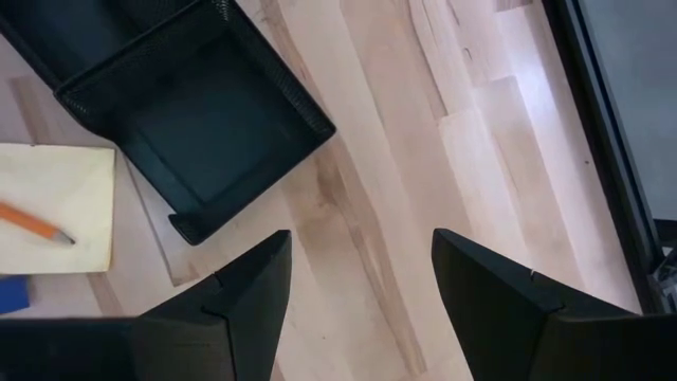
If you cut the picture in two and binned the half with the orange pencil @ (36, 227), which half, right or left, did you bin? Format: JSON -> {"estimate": "left"}
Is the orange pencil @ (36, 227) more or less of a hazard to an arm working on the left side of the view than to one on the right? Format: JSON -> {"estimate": "more"}
